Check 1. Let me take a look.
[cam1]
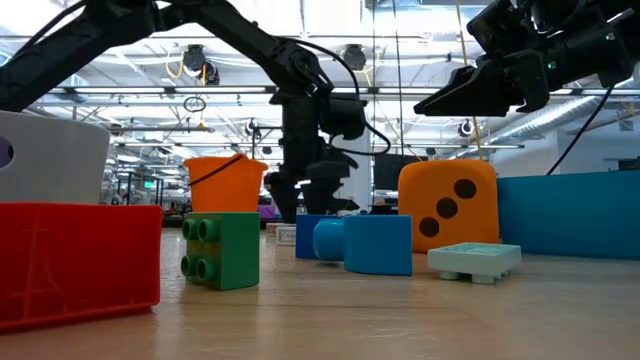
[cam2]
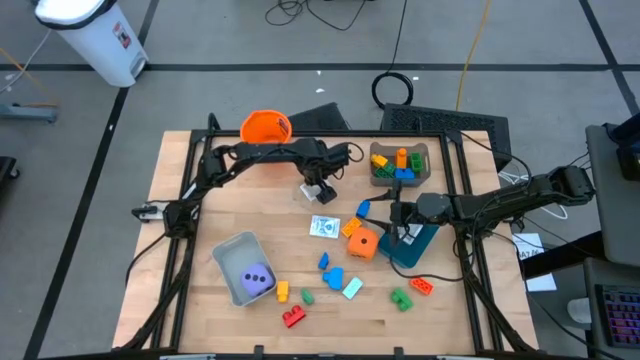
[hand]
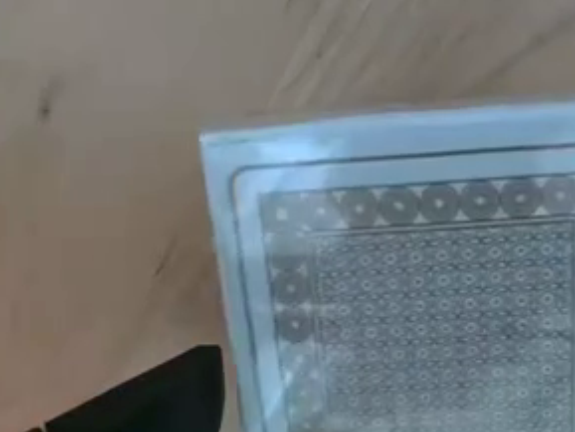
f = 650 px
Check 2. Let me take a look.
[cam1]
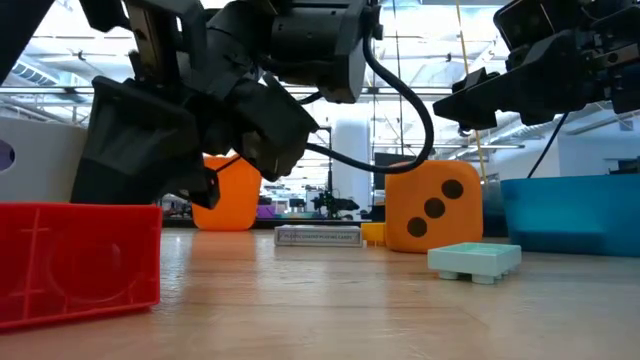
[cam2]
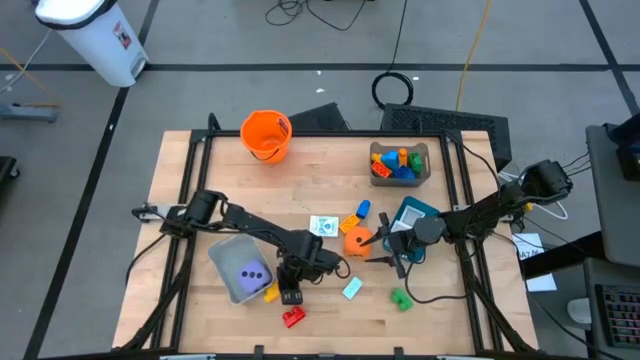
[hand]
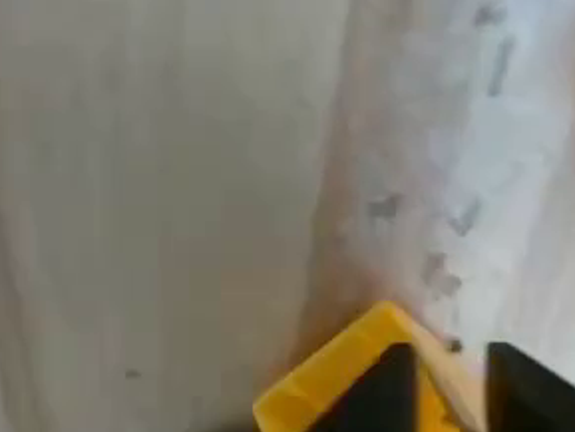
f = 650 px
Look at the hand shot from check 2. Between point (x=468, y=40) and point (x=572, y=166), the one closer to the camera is point (x=468, y=40).
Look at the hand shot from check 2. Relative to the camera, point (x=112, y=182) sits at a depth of 89 millimeters.
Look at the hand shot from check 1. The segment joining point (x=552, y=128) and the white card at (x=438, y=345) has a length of 34 millimeters.
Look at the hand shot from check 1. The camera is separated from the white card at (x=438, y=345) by 91 millimeters.
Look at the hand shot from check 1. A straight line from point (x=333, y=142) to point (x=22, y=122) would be 56 millimeters long.
